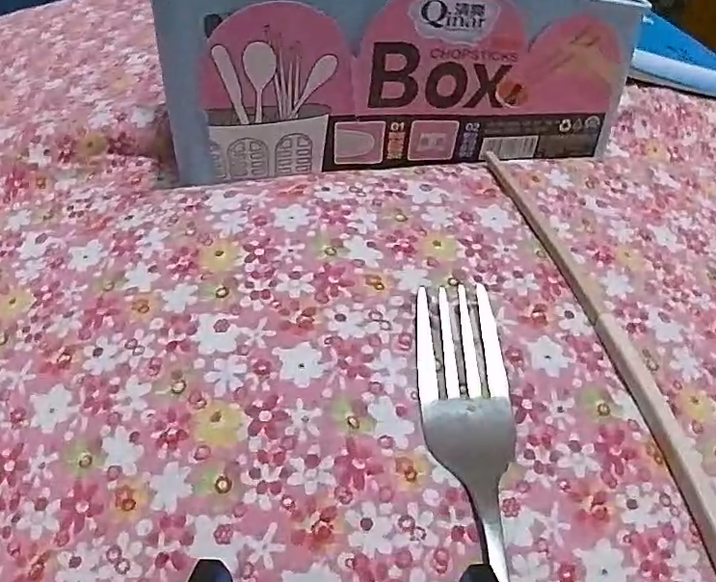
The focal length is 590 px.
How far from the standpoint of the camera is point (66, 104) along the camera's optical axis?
26.4 cm

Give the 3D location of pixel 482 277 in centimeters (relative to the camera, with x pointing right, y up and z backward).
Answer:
(3.8, 0.5, -18.2)

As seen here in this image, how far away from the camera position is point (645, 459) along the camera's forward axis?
0.138 m

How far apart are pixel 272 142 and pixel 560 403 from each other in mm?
134

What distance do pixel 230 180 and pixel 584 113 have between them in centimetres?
14.6

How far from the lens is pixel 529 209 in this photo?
0.663ft

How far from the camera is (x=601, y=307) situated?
0.558ft

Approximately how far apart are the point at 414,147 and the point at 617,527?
0.154 m

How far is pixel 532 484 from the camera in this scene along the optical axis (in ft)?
0.436

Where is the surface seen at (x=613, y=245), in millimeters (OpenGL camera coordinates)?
(90, 20, -199)

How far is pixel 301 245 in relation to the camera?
0.187 m

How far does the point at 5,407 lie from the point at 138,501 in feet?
0.172

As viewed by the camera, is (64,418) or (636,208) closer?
(64,418)

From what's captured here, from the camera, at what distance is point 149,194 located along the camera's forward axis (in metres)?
0.209

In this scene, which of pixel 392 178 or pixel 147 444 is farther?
pixel 392 178

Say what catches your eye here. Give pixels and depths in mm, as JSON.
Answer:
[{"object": "light blue utensil box", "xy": [384, 66], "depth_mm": 196}, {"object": "wooden chopstick", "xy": [621, 364], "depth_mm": 158}, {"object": "metal fork", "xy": [466, 422], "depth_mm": 144}]

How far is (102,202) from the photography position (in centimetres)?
20.6

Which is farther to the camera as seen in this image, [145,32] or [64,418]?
[145,32]
